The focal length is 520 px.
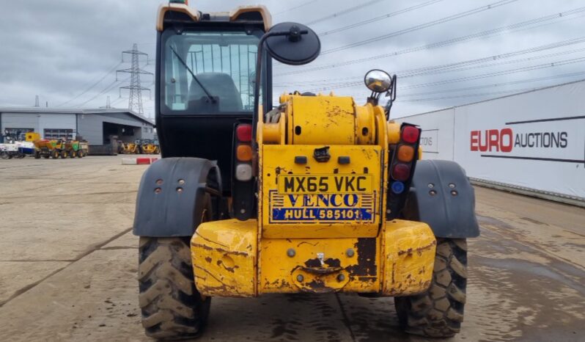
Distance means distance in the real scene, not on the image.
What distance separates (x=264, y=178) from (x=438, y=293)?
5.16 ft

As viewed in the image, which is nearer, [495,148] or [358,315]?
[358,315]

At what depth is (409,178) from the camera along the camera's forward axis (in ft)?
11.2

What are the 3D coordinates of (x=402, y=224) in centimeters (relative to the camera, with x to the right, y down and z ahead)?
(73, 36, 346)

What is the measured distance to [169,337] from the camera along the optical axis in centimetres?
380

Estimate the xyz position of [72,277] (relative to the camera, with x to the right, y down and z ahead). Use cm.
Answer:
(-255, 123, 598)

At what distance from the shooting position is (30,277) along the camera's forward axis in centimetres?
598

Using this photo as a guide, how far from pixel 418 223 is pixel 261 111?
1.29 meters

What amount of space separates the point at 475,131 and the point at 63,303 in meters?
16.9

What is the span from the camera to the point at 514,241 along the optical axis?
8297mm

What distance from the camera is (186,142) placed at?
4926 mm

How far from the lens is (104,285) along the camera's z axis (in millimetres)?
5602

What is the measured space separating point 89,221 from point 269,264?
8122 millimetres

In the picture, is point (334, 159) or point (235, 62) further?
point (235, 62)

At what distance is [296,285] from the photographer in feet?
10.7

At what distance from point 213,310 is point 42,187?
50.2 ft

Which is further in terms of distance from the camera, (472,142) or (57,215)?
(472,142)

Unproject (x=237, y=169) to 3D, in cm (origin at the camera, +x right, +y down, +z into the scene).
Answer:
(-36, -1, 343)

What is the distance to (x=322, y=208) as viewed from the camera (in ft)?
10.5

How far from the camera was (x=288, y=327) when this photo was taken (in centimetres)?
424

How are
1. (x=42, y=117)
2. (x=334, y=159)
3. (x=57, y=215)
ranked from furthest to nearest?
1. (x=42, y=117)
2. (x=57, y=215)
3. (x=334, y=159)

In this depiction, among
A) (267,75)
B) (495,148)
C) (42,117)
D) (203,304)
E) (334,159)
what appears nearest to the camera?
(334,159)

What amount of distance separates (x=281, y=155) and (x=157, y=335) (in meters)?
1.67
